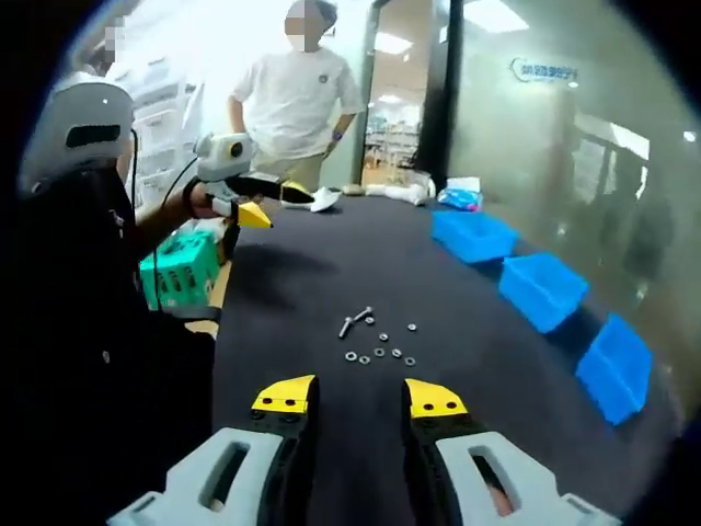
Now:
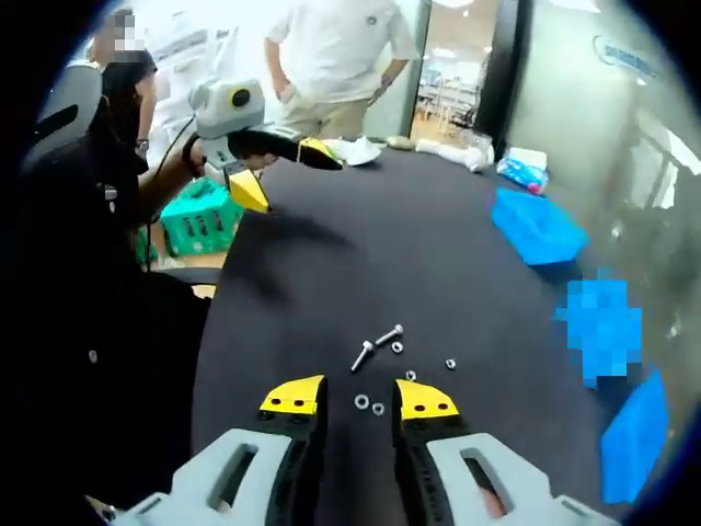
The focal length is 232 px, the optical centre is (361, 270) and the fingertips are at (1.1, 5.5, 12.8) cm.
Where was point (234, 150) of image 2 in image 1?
[234, 189]
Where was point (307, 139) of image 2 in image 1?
[286, 182]
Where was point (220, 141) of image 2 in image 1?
[219, 184]
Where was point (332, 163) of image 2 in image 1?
[309, 198]
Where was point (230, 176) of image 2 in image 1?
[239, 205]
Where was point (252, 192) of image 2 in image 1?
[258, 214]
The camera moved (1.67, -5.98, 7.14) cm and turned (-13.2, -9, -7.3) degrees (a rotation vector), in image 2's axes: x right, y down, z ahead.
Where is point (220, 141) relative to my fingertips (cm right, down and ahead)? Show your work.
Match in image 1: (219, 184)
Lens distortion: too large to triangulate
Estimated depth: about 19.1 cm
Right of the camera: about -15.5 cm
Down from the camera: about -14.1 cm
From the fingertips = (right, down, depth) - fingertips = (-15.5, -14.1, 19.1) - (1.1, 5.5, 12.8) = (-16.6, -19.6, 6.3) cm
Would closing now pinch that exact spot? no
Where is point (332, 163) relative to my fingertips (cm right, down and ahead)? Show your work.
Match in image 1: (309, 198)
Lens distortion: too large to triangulate
Estimated depth: about 22.6 cm
Right of the camera: about -3.1 cm
Down from the camera: about -11.2 cm
From the fingertips = (right, down, depth) - fingertips = (-3.1, -11.2, 22.6) - (1.1, 5.5, 12.8) = (-4.2, -16.7, 9.8) cm
Would closing now pinch that exact spot? no
